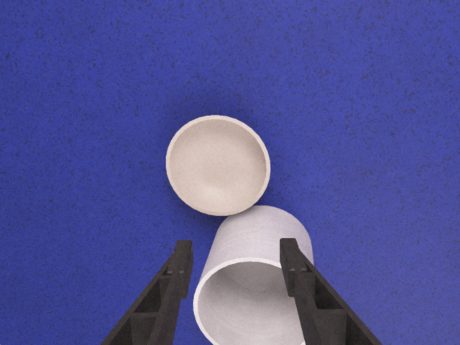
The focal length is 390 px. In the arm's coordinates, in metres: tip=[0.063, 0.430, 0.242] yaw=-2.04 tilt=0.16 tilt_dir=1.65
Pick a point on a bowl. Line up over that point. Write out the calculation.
Bowl: pixel (218, 165)
Spot straight below the gripper: (265, 129)
Offset right in the picture: about -0.040 m
Offset up in the picture: about -0.030 m
Picture right, in the arm's axes = (cos(yaw), sin(yaw)) = (cos(-2.04), sin(-2.04)) = (-0.452, -0.892)
Picture up, in the arm's axes = (-sin(yaw), cos(yaw)) = (0.892, -0.452)
Move = offset right * picture right + offset up * picture up = -0.040 * (-0.452, -0.892) + (-0.030) * (0.892, -0.452) = (-0.009, 0.049) m
Goal = tip + move = (0.063, 0.430) + (-0.009, 0.049) = (0.054, 0.479) m
Distance to move = sqrt((-0.009)^2 + 0.049^2) = 0.050 m
Lined up already (within 0.02 m)? 0.050 >= 0.02, so no
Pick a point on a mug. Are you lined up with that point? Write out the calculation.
Mug: pixel (250, 287)
Spot straight below the gripper: (265, 129)
Offset right in the picture: about -0.013 m
Offset up in the picture: about -0.149 m
Picture right, in the arm's axes = (cos(yaw), sin(yaw)) = (cos(-2.04), sin(-2.04)) = (-0.452, -0.892)
Picture up, in the arm's axes = (-sin(yaw), cos(yaw)) = (0.892, -0.452)
Move = offset right * picture right + offset up * picture up = -0.013 * (-0.452, -0.892) + (-0.149) * (0.892, -0.452) = (-0.127, 0.079) m
Goal = tip + move = (0.063, 0.430) + (-0.127, 0.079) = (-0.064, 0.509) m
Distance to move = sqrt((-0.127)^2 + 0.079^2) = 0.150 m
Lined up (within 0.02 m)? 0.150 >= 0.02, so no
